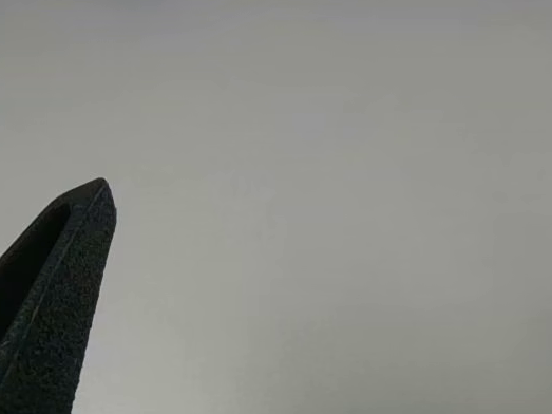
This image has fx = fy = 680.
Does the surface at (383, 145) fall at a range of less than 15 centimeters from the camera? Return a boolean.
False
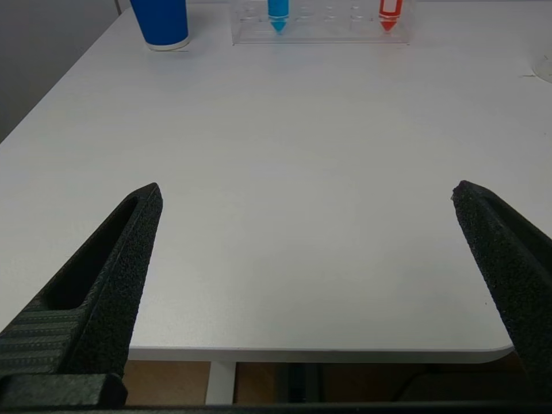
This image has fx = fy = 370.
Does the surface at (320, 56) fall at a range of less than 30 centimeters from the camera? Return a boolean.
False
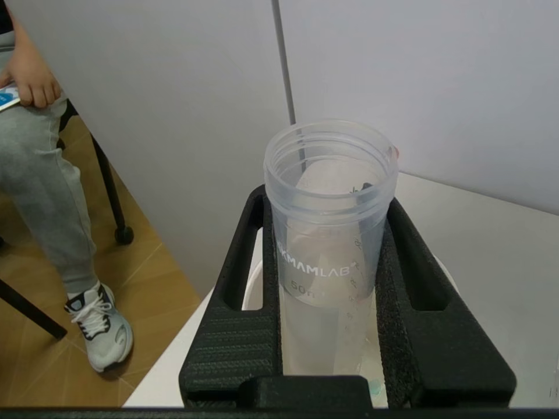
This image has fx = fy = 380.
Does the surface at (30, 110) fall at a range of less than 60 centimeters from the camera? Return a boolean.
False
